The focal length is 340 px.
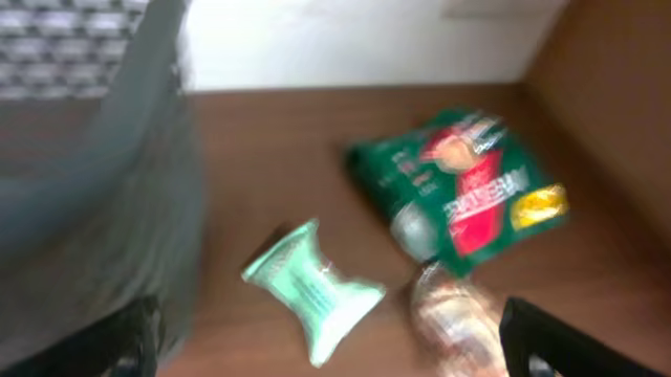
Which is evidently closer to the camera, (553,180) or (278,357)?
(278,357)

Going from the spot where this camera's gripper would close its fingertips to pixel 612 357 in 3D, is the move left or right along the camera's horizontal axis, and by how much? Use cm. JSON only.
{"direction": "right", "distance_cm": 5.1}

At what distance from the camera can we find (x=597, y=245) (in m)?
0.450

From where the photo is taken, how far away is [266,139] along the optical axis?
20.43 inches

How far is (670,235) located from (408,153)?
399 millimetres

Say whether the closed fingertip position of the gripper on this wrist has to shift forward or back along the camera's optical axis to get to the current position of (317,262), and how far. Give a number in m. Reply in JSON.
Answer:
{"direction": "forward", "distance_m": 0.254}

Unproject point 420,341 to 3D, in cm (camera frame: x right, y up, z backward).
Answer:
(9.2, -16.1, -35.1)

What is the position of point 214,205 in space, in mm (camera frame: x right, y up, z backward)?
(-150, -24, -433)

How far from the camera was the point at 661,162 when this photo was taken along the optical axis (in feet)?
1.569

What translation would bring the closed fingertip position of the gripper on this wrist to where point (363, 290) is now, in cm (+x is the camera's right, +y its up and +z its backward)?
(3.1, -6.9, -24.5)

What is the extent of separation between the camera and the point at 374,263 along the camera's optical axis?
40.3 cm

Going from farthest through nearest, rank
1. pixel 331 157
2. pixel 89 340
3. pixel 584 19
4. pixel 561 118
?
pixel 561 118 → pixel 584 19 → pixel 331 157 → pixel 89 340

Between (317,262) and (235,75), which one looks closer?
(317,262)

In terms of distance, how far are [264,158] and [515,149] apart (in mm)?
343

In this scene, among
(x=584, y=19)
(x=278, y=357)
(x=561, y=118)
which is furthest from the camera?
(x=561, y=118)

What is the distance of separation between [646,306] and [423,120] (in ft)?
1.255

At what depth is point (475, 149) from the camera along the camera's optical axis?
437 millimetres

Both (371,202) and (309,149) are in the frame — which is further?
(309,149)

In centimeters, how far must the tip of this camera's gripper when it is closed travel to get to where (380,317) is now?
29.2

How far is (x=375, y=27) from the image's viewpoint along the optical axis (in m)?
0.558

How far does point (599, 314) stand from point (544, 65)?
1.572 ft

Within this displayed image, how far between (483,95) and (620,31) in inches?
8.31

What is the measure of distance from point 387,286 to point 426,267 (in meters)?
0.055

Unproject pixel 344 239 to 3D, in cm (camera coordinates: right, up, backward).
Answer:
(1.5, -6.4, -42.1)

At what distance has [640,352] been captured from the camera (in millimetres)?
365

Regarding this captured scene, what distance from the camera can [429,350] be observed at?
0.347 metres

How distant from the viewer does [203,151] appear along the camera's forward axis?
1.613ft
